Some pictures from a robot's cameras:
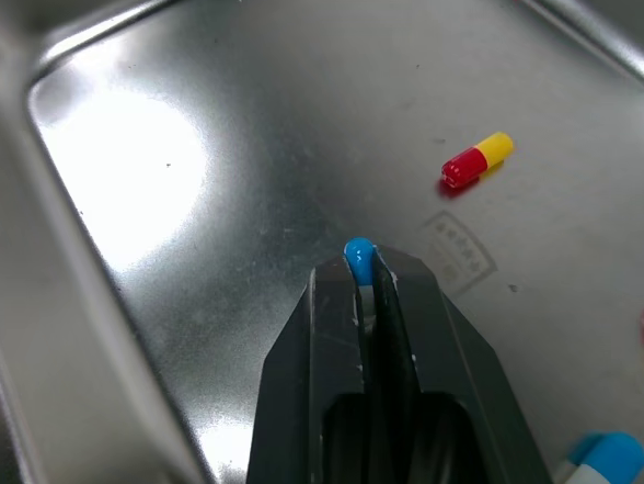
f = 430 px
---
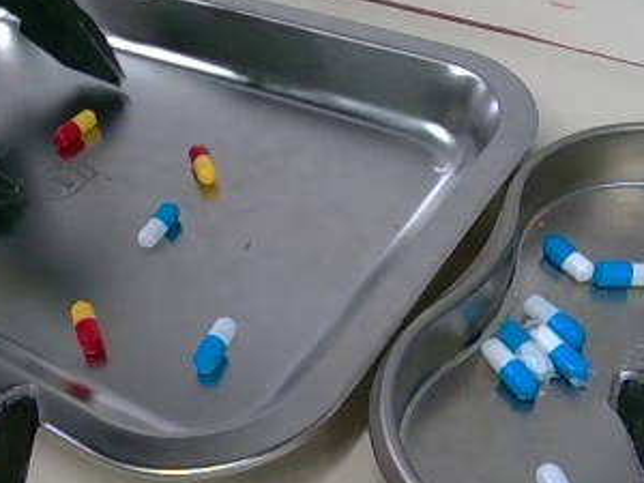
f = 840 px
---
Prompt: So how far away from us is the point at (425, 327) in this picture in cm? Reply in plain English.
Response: I'd say 23.2cm.

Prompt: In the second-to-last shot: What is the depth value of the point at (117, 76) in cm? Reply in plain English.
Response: 13.7cm, roughly.

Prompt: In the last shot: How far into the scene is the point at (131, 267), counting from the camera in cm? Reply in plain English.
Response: I'd say 28.5cm.

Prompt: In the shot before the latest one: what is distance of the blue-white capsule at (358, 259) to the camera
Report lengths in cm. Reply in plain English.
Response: Depth: 10.2cm.

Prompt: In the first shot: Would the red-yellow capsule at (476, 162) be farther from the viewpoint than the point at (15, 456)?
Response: Yes

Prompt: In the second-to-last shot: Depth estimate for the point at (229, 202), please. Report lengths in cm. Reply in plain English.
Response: The camera is 11.6cm from the point at (229, 202).

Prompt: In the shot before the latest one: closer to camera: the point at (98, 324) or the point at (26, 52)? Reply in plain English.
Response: Looks like the point at (98, 324).

